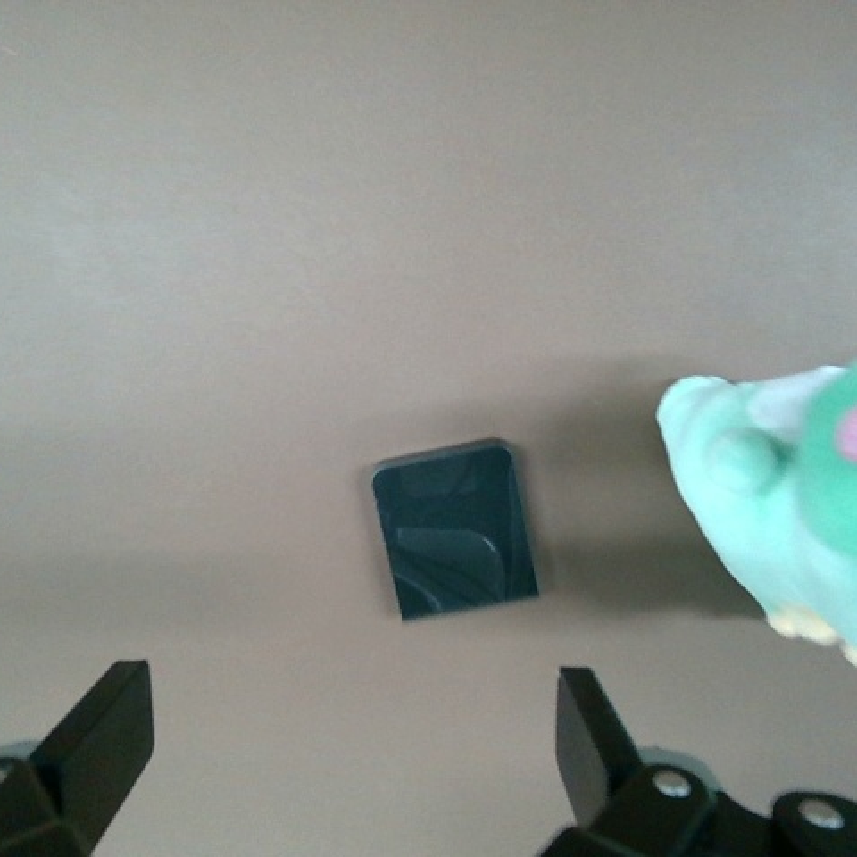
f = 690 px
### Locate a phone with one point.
(454, 529)

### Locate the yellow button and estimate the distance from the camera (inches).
I can't see the yellow button here.

